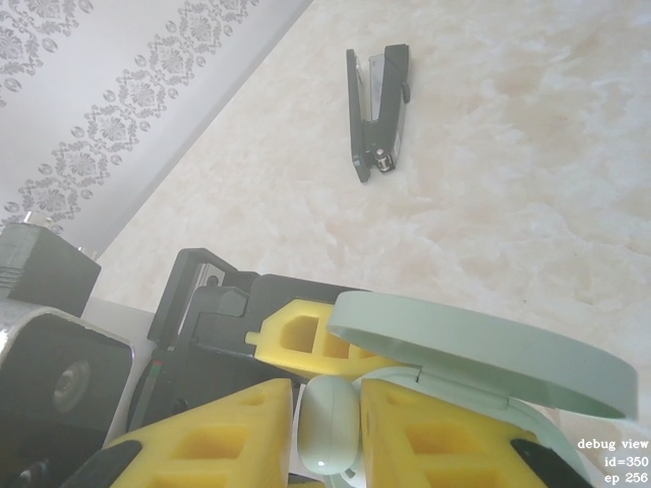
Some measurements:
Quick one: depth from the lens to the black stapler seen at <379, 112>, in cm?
37.1 centimeters

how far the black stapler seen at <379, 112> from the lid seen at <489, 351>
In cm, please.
34.0 centimeters

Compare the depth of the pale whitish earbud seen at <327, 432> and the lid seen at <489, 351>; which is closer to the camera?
The lid

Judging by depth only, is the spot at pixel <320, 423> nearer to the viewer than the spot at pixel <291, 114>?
Yes

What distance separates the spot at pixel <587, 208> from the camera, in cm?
27.2 centimeters

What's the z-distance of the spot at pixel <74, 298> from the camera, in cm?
9.0 centimeters

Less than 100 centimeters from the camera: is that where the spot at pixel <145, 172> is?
Yes

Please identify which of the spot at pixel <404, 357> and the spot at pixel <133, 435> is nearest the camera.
The spot at pixel <133, 435>

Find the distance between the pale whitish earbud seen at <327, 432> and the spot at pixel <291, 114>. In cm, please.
42.6 centimeters

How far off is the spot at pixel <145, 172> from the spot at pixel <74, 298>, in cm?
53.0 centimeters

